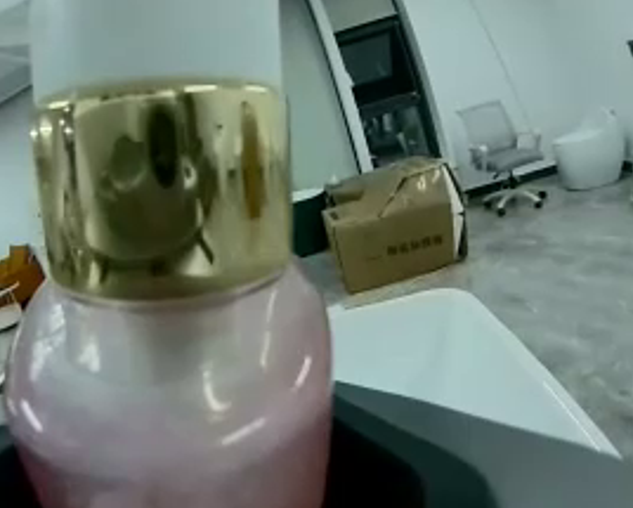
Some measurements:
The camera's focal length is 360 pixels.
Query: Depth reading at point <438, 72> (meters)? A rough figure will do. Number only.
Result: 3.3
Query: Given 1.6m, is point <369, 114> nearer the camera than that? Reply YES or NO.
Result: NO
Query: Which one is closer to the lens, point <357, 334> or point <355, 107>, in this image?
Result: point <357, 334>
